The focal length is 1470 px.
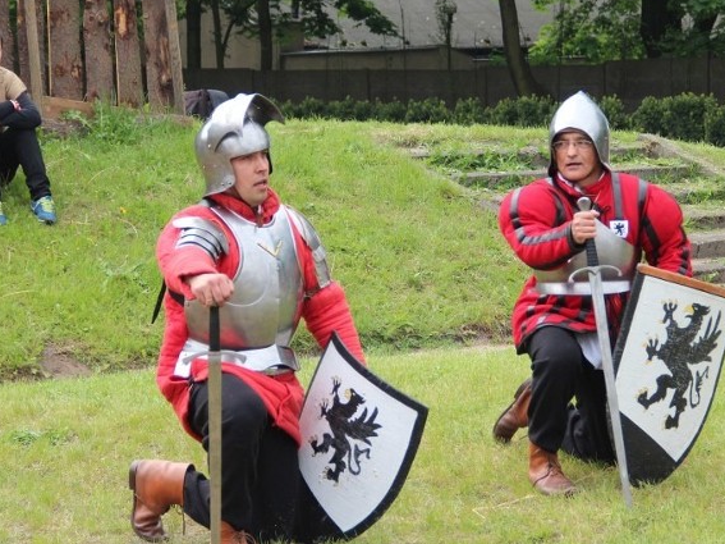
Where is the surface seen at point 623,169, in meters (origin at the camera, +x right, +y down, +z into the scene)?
(2.40, -0.94, 13.43)

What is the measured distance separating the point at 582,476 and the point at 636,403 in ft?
2.07

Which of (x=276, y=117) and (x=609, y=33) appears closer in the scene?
(x=276, y=117)

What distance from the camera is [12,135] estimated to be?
1062cm

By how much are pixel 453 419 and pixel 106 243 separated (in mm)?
4195

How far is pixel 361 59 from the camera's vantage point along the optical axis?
30.9 meters

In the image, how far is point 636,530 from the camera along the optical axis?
214 inches

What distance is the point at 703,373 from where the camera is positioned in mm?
5826

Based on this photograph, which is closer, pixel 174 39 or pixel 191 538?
pixel 191 538

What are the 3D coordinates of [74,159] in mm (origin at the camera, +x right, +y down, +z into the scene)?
(-2292, -898, 11779)

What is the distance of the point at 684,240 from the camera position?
19.9 feet

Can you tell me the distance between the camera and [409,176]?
12.7m

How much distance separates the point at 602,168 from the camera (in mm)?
6053

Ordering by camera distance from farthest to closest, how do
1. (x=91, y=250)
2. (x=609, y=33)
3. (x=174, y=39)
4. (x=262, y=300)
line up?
(x=609, y=33) → (x=174, y=39) → (x=91, y=250) → (x=262, y=300)

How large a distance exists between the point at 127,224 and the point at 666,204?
5.85 meters

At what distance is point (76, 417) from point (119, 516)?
1658 mm

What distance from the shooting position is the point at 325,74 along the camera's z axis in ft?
92.2

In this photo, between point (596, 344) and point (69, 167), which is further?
point (69, 167)

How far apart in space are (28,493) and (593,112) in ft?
9.51

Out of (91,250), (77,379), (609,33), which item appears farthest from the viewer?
(609,33)

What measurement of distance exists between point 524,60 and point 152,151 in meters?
16.0

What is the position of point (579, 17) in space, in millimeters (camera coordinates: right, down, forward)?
(4432, -5191, 29719)

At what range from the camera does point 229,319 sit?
17.0ft
